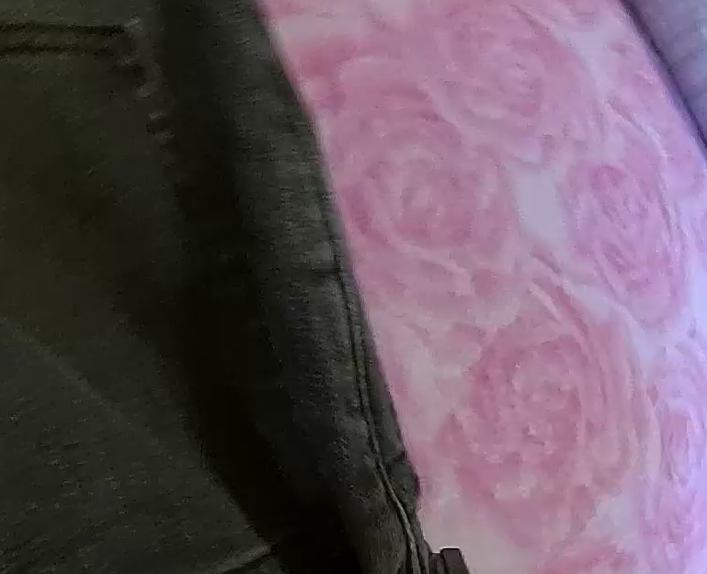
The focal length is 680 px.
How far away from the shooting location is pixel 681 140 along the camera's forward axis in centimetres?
37.6

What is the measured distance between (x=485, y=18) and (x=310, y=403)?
19.7cm

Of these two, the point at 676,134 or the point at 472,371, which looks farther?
the point at 676,134

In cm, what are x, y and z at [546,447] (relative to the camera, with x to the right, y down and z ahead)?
(6.1, 5.0, 20.4)

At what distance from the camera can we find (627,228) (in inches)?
11.18

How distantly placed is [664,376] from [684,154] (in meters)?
0.17

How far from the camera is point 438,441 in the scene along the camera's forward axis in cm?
17.8

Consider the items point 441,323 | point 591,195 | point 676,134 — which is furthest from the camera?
point 676,134

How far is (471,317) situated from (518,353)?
0.02m

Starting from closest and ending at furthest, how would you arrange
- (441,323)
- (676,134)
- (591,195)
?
(441,323), (591,195), (676,134)

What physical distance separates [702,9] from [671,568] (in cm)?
33.9

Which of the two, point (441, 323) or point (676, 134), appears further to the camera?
point (676, 134)

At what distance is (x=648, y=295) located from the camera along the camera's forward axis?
0.919 ft

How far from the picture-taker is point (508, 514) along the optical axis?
0.607 feet

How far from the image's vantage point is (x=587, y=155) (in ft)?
0.91

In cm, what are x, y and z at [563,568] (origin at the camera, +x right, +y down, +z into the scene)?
(6.5, 8.7, 19.3)

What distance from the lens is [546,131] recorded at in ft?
0.85

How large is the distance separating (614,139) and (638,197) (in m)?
0.03

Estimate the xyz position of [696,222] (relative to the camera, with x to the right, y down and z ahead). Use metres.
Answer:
(0.191, -0.042, 0.351)

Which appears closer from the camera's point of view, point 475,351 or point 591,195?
point 475,351

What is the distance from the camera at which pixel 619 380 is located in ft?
0.80

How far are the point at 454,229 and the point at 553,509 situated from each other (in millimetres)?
93

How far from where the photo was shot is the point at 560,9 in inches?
12.38
